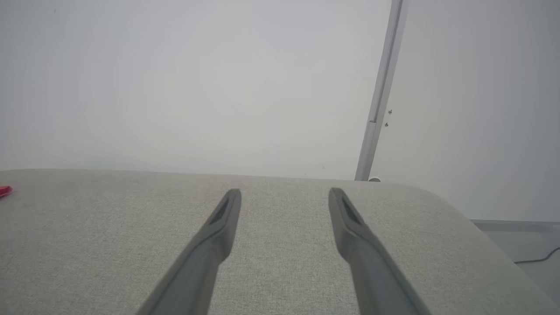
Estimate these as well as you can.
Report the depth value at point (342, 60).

It's 55.7 cm away.

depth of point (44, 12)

Roughly 48.3 cm.

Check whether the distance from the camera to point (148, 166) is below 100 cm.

yes

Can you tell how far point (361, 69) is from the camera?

56.7 cm from the camera.

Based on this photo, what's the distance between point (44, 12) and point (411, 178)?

About 111.1 cm apart.

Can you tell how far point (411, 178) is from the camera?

Roughly 70.5 cm.

